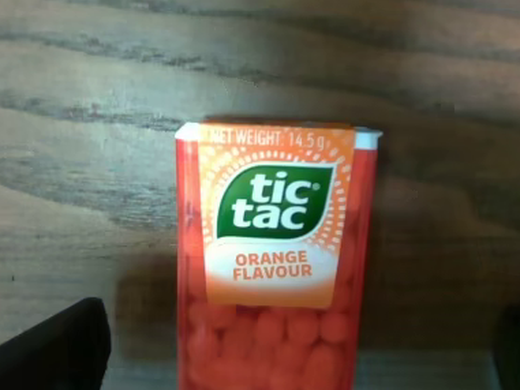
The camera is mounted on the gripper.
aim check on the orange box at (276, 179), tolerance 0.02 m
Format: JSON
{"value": false}
